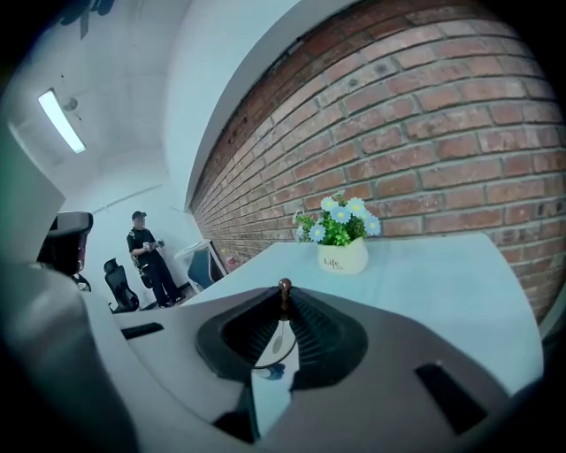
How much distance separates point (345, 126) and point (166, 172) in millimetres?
3256

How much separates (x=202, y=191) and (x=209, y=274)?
97.8cm

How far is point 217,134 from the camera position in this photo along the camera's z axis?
61.1cm

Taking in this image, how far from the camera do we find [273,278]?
1.294 ft

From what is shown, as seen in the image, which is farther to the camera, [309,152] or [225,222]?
[225,222]

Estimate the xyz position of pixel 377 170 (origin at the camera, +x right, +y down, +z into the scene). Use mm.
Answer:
(239, -136, 287)

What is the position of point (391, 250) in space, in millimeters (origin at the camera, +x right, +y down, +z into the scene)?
(277, 71, 286)

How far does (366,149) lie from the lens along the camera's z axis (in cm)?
28.4

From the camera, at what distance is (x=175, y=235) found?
2285mm

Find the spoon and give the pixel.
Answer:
(284,287)

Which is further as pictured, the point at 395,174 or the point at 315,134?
the point at 315,134

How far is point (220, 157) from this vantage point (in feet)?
2.570

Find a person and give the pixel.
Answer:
(149, 258)

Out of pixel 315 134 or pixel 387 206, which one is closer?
pixel 387 206

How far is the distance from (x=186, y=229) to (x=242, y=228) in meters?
2.246

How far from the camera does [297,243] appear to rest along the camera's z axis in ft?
1.930

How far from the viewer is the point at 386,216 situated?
1.024 feet

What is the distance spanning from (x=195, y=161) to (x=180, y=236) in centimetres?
227.2

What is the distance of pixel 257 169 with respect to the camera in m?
0.592
